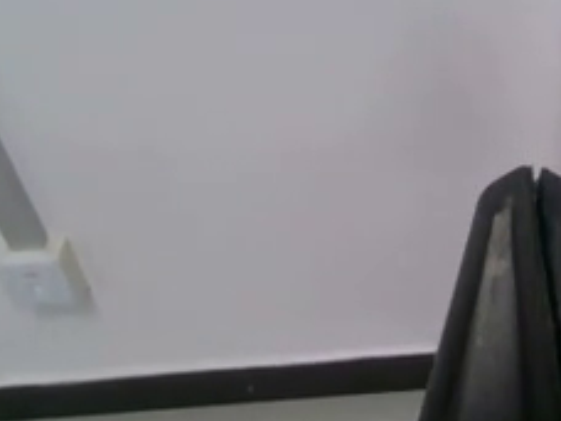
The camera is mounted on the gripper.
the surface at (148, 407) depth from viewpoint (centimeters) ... 100.0
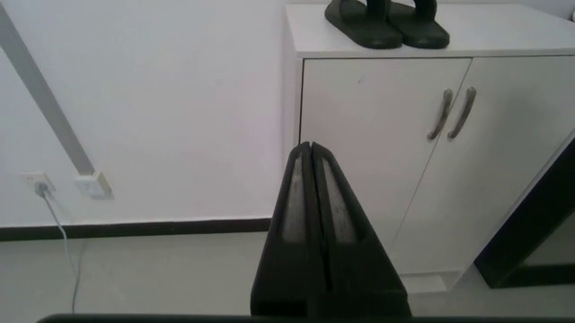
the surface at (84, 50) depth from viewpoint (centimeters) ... 58.9
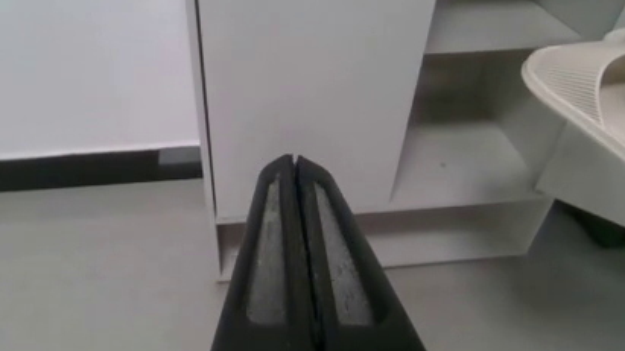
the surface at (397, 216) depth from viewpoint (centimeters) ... 79.9
